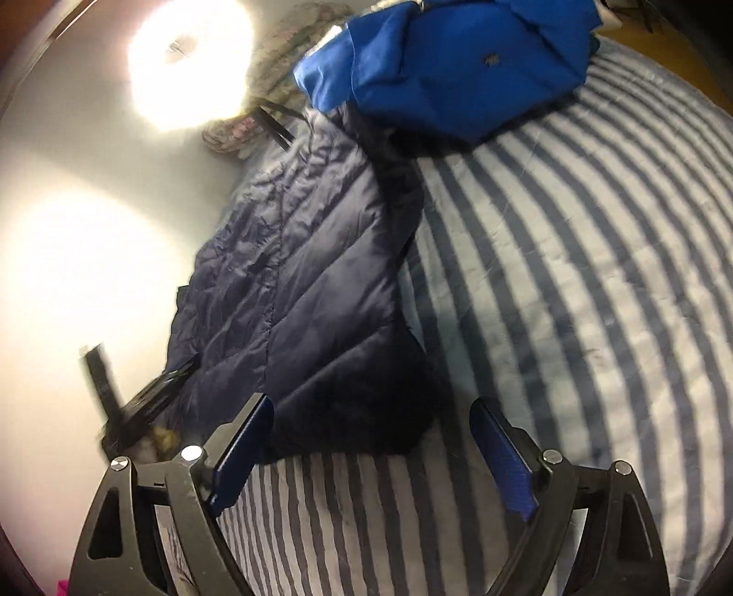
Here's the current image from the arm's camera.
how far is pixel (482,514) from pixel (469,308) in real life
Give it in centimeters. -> 10.7 cm.
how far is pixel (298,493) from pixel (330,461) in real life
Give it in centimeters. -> 4.7 cm.
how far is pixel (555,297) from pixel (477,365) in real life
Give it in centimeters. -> 5.2 cm.
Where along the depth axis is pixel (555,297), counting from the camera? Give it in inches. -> 4.5 in.
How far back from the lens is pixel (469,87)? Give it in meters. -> 0.148 m.
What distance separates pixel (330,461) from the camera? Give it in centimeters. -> 17.4 cm.
